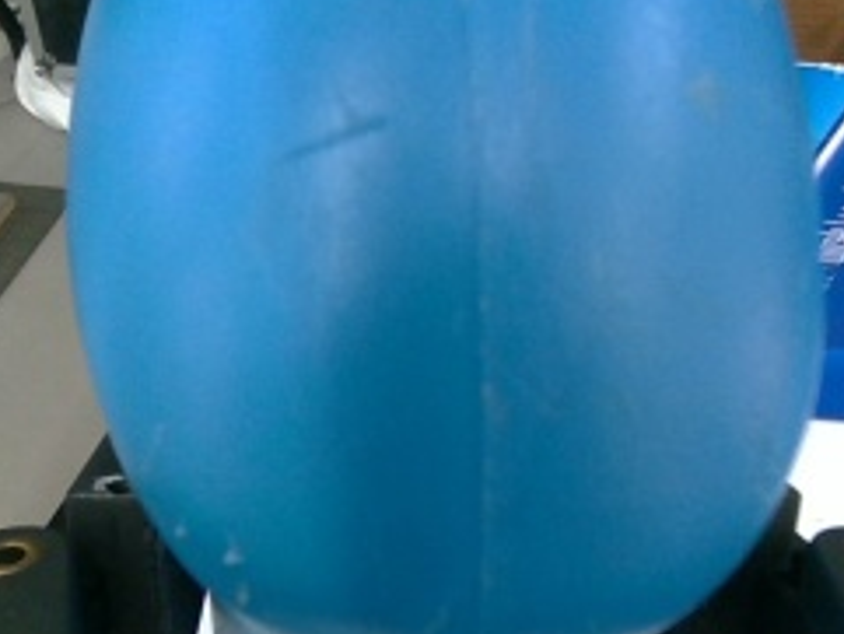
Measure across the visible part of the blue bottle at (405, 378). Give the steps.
Real size ~ 5.4 cm
Edge pixels: (96, 378), (817, 378)
Size in the image = 817 - 96 = 721 px
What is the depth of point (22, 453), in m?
1.167
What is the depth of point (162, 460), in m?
0.057
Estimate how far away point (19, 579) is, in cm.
6.8
